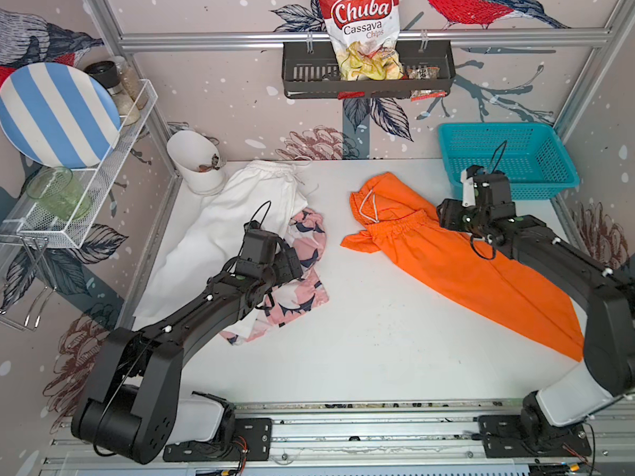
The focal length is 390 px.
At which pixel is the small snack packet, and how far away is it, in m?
(415, 72), 0.924 m
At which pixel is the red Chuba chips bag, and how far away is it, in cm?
(360, 11), 81.0 cm
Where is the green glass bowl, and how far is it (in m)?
(56, 188), 0.704 m
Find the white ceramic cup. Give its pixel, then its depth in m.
(193, 154), 1.116 m
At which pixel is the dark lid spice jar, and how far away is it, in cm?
(108, 73), 80.4 cm
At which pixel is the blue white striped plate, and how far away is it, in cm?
(57, 115), 73.7 cm
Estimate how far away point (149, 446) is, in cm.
42.5
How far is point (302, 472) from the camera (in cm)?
72.5
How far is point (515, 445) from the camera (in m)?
0.735
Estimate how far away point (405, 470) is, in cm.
72.2
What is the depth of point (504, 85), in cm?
110.4
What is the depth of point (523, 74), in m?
1.080
